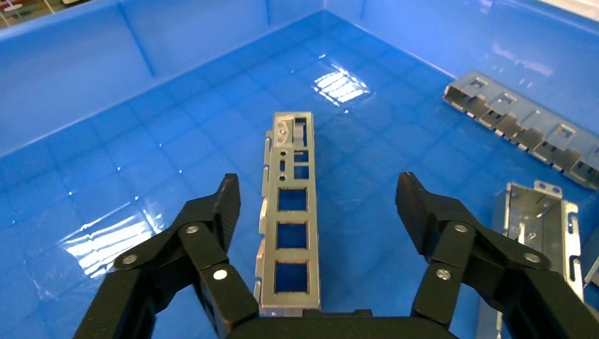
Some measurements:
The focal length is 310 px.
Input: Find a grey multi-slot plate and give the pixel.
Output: (523, 128)
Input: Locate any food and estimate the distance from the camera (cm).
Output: food not found
